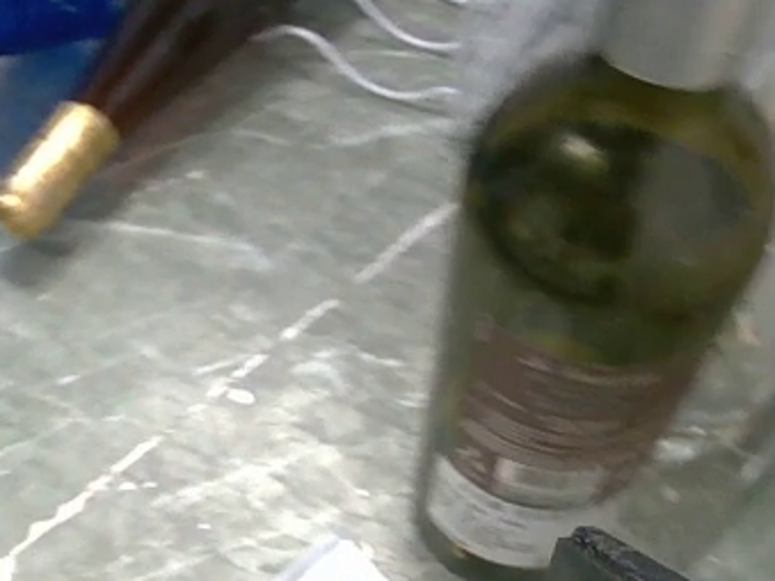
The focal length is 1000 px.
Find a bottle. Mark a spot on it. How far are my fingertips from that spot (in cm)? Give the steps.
Where the fingertips would meet: at (263, 548), depth ≈ 14.9 cm
Bottle: at (616, 209), depth ≈ 21.0 cm
Forward = object depth − fingertip depth = 21.0 − 14.9 = 6.1 cm
Right of the fingertips ≈ 7.2 cm
Down from the fingertips ≈ -6.4 cm
Total distance = √(forward² + right² + down²) = √(6.1² + 7.2² + (-6.4)²) = 11.4 cm
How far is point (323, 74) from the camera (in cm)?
51.3
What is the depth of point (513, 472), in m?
0.284
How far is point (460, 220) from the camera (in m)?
0.241
